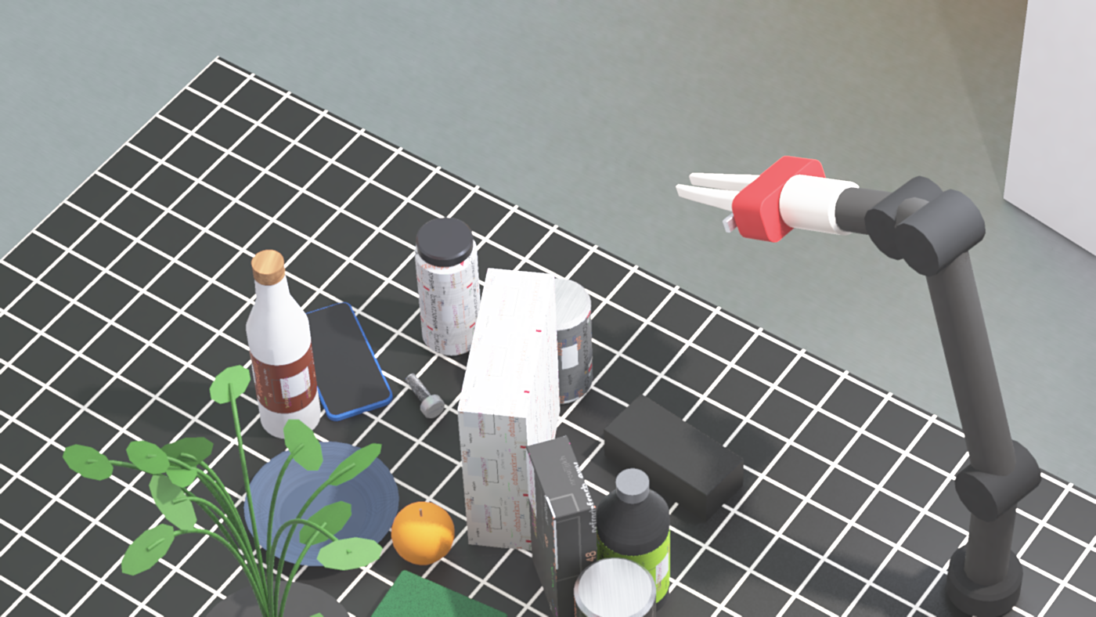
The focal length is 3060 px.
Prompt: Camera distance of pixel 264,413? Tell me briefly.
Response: Maybe 301 cm.

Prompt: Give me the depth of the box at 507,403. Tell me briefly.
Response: That's 278 cm.

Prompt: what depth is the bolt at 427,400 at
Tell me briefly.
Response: It's roughly 302 cm from the lens.

